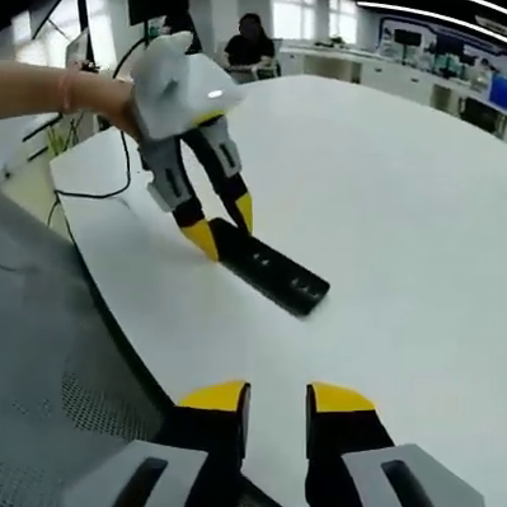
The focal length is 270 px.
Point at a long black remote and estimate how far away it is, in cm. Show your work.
Location: (273, 273)
Endpoints: (251, 284), (273, 249)
Apparent size = √((273 - 251)² + (284 - 249)²) = 41 px
Real size ≈ 4.1 cm
Distance from the camera = focal length × real size / apparent size = 270 × 4.1 / 41 = 27.0 cm
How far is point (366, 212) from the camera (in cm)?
32.7
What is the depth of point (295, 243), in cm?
29.0
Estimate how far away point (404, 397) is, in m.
0.17
